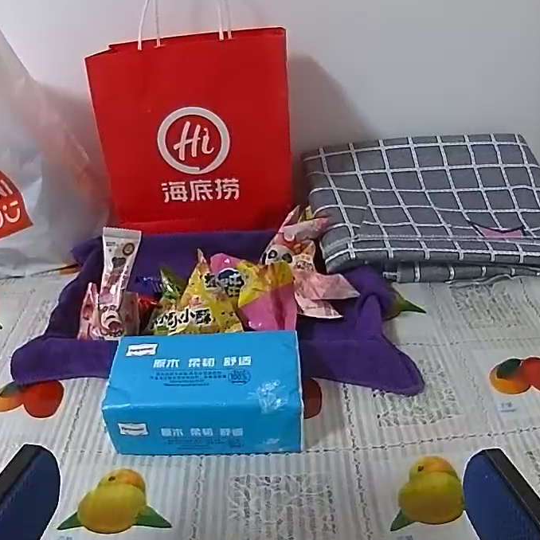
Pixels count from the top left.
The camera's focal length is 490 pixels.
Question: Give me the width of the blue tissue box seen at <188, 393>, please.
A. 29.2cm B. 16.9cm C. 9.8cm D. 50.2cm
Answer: C.

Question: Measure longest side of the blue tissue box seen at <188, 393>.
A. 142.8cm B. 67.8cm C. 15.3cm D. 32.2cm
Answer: C.

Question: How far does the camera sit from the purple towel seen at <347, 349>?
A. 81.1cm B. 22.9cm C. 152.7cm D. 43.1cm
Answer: D.

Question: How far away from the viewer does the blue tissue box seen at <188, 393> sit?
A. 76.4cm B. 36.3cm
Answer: B.

